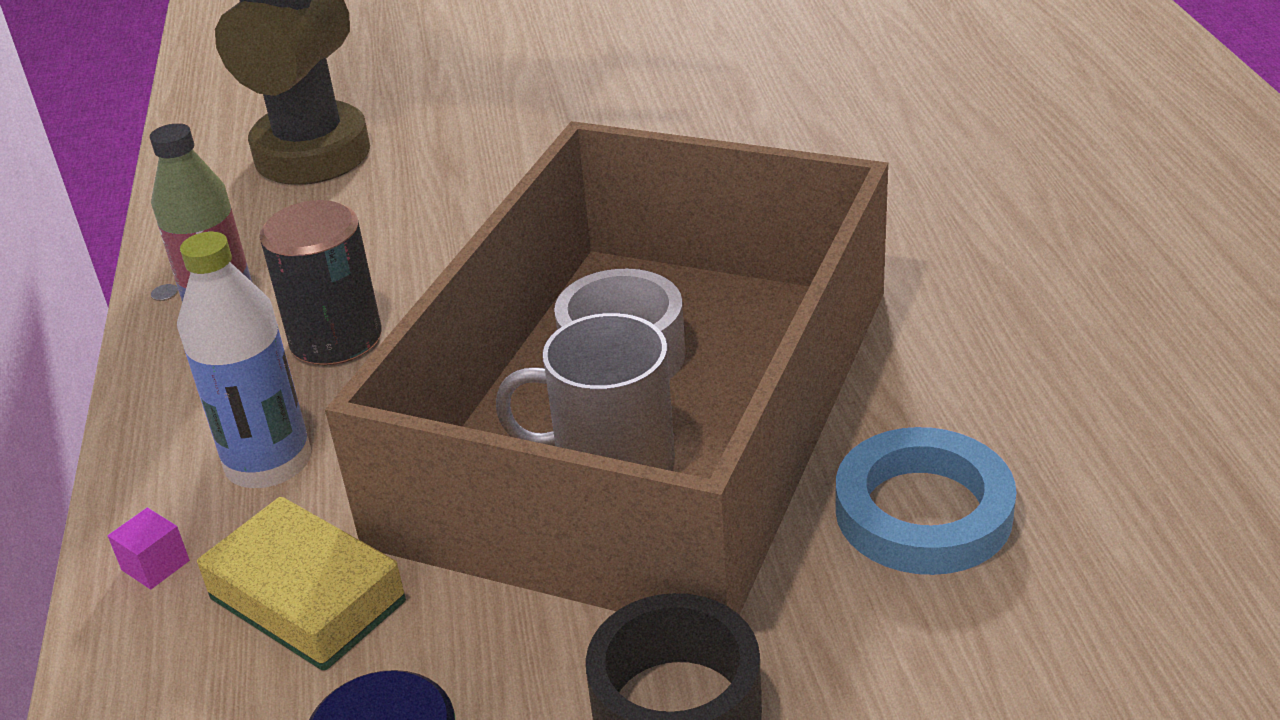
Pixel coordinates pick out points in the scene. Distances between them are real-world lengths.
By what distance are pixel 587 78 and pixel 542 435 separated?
0.597m

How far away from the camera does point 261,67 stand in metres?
1.315

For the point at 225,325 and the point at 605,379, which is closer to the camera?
the point at 225,325

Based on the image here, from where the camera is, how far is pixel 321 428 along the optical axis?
3.580 feet

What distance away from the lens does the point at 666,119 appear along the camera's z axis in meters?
1.429

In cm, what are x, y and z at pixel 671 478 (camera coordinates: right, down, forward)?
(1.8, 6.8, 84.2)

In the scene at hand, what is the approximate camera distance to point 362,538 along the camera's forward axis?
981mm

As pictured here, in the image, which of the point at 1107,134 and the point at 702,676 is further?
the point at 1107,134

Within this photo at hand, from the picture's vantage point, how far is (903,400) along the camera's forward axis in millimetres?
1069

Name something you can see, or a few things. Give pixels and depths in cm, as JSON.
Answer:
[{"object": "sponge", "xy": [302, 582], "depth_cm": 91.5}]

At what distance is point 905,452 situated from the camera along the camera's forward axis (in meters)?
0.995

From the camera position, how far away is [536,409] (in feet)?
3.563

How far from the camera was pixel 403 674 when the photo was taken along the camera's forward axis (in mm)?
852

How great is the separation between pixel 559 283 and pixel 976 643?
47.2 cm

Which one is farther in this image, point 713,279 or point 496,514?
point 713,279

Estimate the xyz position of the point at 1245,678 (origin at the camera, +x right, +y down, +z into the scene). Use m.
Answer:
(0.349, 0.183, 0.850)

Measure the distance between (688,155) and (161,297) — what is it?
18.17 inches

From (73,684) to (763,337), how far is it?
544 millimetres
